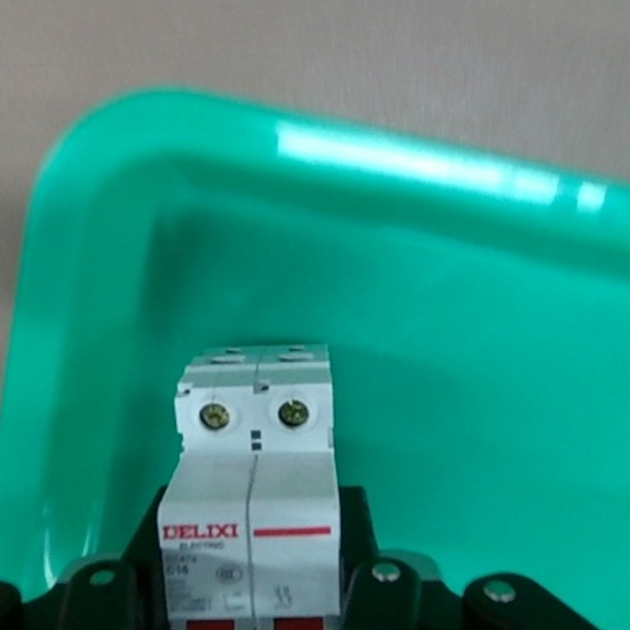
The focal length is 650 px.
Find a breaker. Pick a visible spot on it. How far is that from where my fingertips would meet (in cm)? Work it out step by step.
Where the fingertips would meet: pixel (260, 521), depth ≈ 16.4 cm
Breaker: pixel (250, 509), depth ≈ 12.7 cm
Ahead = object depth − fingertip depth = 12.7 − 16.4 = -3.7 cm
Right of the fingertips ≈ 0.0 cm
Down from the fingertips ≈ -1.6 cm
Distance = √(ahead² + right² + down²) = √((-3.7)² + 0.0² + (-1.6)²) = 4.0 cm
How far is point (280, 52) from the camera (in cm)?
17.8
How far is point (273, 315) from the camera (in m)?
0.188
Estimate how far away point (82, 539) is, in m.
0.197
